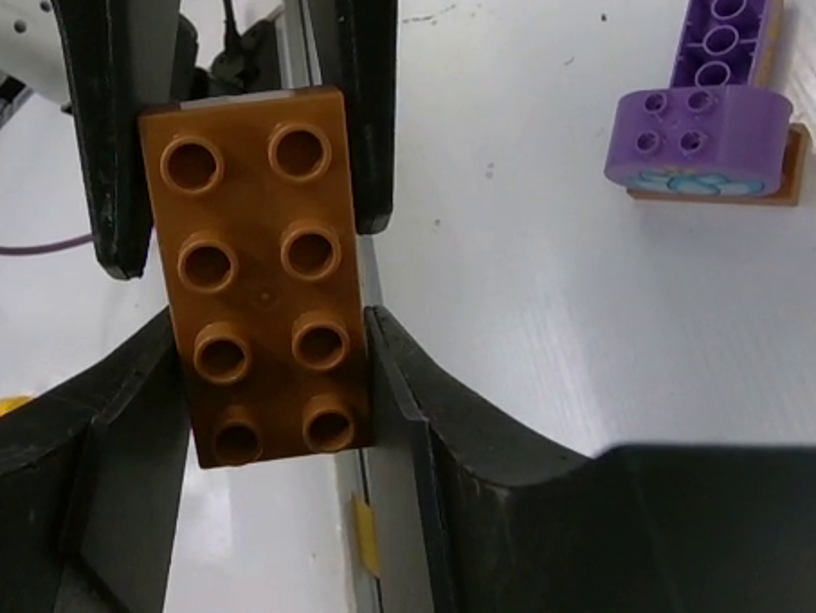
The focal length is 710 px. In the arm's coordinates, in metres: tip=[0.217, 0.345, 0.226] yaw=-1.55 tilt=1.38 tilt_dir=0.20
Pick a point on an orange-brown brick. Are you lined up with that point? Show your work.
Orange-brown brick: at (249, 179)
Going straight down, the gripper lands at: (646, 435)
Gap right in the image ≈ 0.031 m (measured parallel to the ground, though from here the point appears left of the landing spot)
Gap up in the image ≈ 0.006 m
Image right, in the arm's axes = (cos(yaw), sin(yaw)) = (cos(-1.55), sin(-1.55)) = (0.021, -1.000)
Image up, in the arm's axes = (-sin(yaw), cos(yaw)) = (1.000, 0.021)
Move = gap right × image right + gap up × image up = 0.031 × (0.021, -1.000) + 0.006 × (1.000, 0.021) = (0.007, -0.031) m
New position = tip + move = (0.217, 0.345) + (0.007, -0.031) = (0.224, 0.314) m
Length of the move = √(0.007² + (-0.031)²) = 0.032 m
Lined up (within 0.02 m)? 0.032 ≥ 0.02, so no
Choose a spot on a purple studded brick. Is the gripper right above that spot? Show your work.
Purple studded brick: at (681, 141)
Going straight down, the gripper lands at: (646, 435)
Gap right in the image ≈ 0.051 m
Gap up in the image ≈ 0.093 m
Image right, in the arm's axes = (cos(yaw), sin(yaw)) = (cos(-1.55), sin(-1.55)) = (0.021, -1.000)
Image up, in the arm's axes = (-sin(yaw), cos(yaw)) = (1.000, 0.021)
Move = gap right × image right + gap up × image up = 0.051 × (0.021, -1.000) + 0.093 × (1.000, 0.021) = (0.094, -0.049) m
New position = tip + move = (0.217, 0.345) + (0.094, -0.049) = (0.311, 0.296) m
Length of the move = √(0.094² + (-0.049)²) = 0.106 m
Lined up (within 0.02 m)? 0.106 ≥ 0.02, so no
